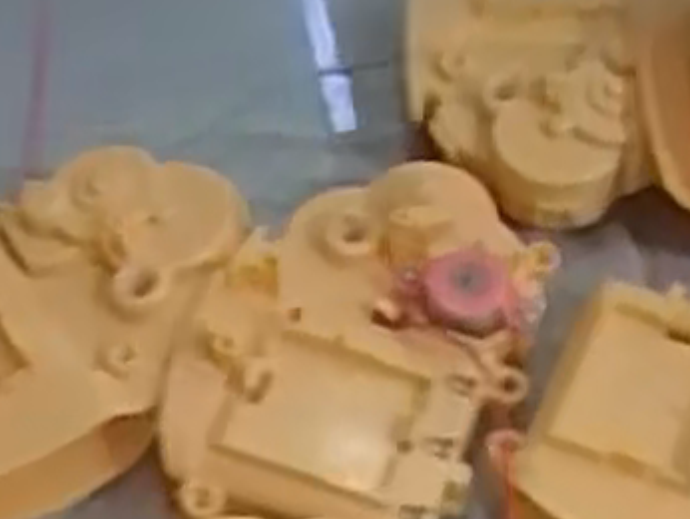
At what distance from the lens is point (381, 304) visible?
0.36 meters

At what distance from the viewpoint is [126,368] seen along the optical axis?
352mm

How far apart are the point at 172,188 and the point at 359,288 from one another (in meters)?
0.05

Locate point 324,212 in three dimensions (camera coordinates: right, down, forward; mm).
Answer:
(-5, -11, 372)

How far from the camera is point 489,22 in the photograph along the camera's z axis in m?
0.41

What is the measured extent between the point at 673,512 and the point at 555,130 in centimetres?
10.3

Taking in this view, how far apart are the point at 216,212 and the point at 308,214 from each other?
22 millimetres

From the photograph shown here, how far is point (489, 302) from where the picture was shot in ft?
1.15

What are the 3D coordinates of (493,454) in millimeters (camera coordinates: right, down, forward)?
(33, 44, 347)

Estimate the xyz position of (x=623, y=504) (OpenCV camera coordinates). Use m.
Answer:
(0.059, 0.052, 0.328)

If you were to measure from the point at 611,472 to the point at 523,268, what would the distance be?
0.06 metres

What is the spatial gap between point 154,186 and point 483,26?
103 mm

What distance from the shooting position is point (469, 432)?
13.99 inches

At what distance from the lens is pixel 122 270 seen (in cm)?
36.3

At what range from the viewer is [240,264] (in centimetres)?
36.7

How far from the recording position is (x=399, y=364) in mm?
348

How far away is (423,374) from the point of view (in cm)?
34.7

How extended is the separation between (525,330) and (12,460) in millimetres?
118
